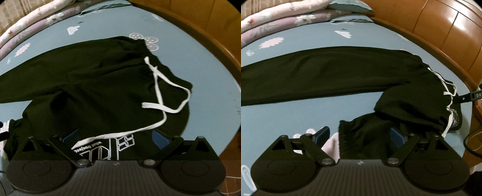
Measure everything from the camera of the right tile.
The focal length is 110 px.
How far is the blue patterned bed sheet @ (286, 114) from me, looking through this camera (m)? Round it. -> 0.19 metres.
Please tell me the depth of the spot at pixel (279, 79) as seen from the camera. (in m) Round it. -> 0.24 metres.
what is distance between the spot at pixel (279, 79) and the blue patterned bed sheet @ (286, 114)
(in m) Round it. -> 0.12 metres.
